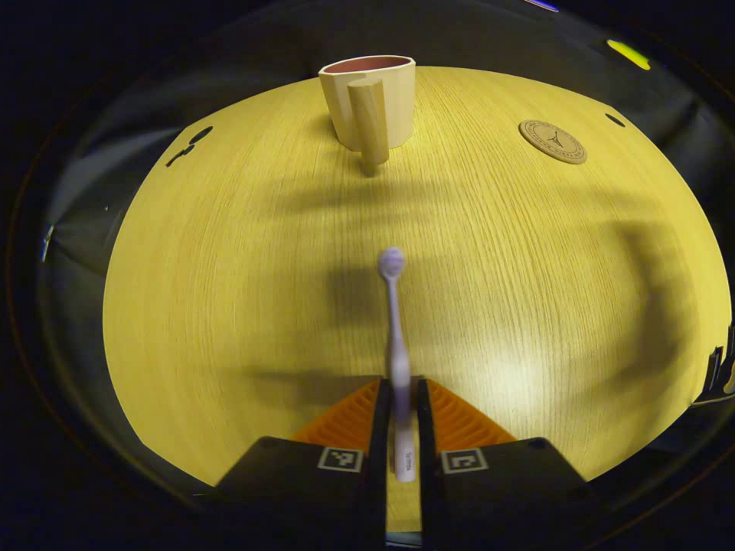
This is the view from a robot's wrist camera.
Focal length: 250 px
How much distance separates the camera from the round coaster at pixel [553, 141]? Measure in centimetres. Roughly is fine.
18 centimetres.

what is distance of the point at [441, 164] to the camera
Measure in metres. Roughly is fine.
The depth is 0.19 metres.

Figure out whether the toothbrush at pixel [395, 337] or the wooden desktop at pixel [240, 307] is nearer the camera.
The toothbrush, by the look of it.

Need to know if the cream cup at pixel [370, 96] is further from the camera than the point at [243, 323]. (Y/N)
N.

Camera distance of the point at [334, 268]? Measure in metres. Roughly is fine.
0.17 metres, roughly.

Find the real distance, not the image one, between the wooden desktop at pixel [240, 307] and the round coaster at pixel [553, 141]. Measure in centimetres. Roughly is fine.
I get 37 centimetres.

